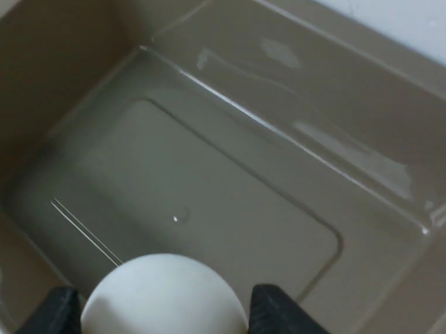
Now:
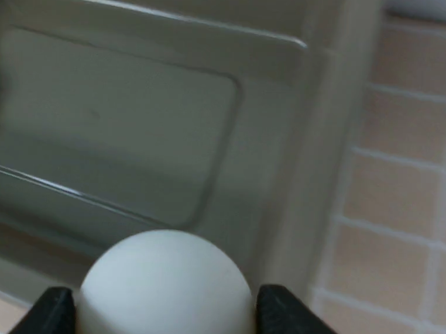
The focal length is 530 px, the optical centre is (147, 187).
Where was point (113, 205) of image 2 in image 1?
hidden
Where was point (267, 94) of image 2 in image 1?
[364, 268]
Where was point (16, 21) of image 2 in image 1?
[148, 91]
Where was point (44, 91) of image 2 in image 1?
[148, 172]
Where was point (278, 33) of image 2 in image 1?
[401, 207]
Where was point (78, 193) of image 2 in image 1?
hidden
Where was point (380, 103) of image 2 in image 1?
out of view
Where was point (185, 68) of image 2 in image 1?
[291, 204]
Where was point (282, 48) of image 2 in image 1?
[399, 225]
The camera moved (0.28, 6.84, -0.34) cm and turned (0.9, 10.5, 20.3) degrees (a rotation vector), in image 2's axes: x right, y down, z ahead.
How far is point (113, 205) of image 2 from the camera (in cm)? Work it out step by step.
Match in image 1: hidden, so can't triangulate
Depth by eye ≈ 30.4 cm
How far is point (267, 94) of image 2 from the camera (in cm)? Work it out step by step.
Match in image 1: (364, 268)
Lens distortion: small
Without the rotation = (364, 268) rotated by (-0.9, -10.5, -20.3) degrees = (274, 212)
Parallax in y = 212 - 94 = 118 px
Pixels from centre = 212 - 187 = 25 px
Depth = (focal length * move down - pixels from centre * move ahead) / parallax = (530 * 6.84 - 25 * (-0.34)) / 118 = (3625.2 - (-8.5)) / 118 = 3633.7 / 118 = 30.8 cm
